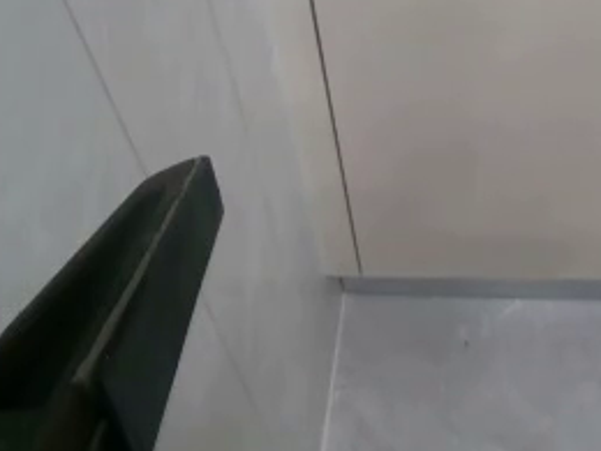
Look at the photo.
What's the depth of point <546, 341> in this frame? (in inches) Around 30.1 inches
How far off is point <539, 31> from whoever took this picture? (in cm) Around 49.0 centimeters
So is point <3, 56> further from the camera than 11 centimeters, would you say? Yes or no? Yes
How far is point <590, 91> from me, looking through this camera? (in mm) Around 523 millimeters
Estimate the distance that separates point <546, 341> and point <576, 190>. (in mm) Around 222 millimeters
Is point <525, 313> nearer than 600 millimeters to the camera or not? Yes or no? No
